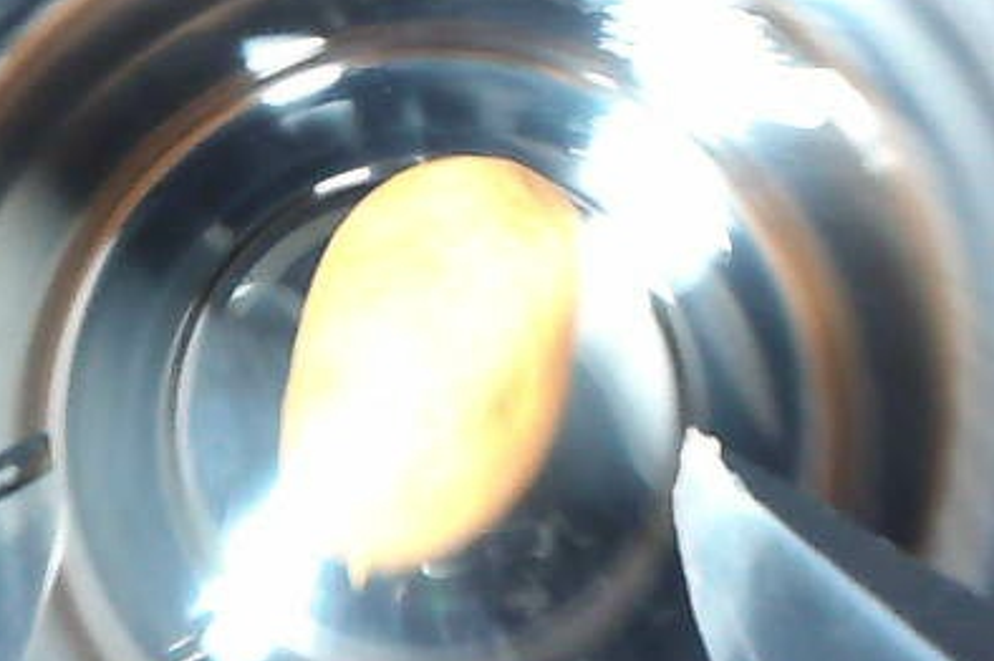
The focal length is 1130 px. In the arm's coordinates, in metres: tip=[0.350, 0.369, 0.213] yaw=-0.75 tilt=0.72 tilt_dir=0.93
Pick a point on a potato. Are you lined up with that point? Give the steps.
Potato: pixel (432, 362)
Where the gripper would land if lowered vertically: (413, 540)
Gap right in the picture ≈ 0.005 m
Gap up in the picture ≈ 0.033 m
Picture right, in the arm's axes = (cos(yaw), sin(yaw)) = (cos(-0.75), sin(-0.75)) = (0.732, -0.682)
Picture up, in the arm's axes = (-sin(yaw), cos(yaw)) = (0.682, 0.732)
Move = gap right · picture right + gap up · picture up = 0.005 · (0.732, -0.682) + 0.033 · (0.682, 0.732) = (0.026, 0.021) m
New position = tip + move = (0.350, 0.369) + (0.026, 0.021) = (0.376, 0.390) m
Length of the move = √(0.026² + 0.021²) = 0.033 m
Lined up (within 0.02 m)? 0.033 ≥ 0.02, so no
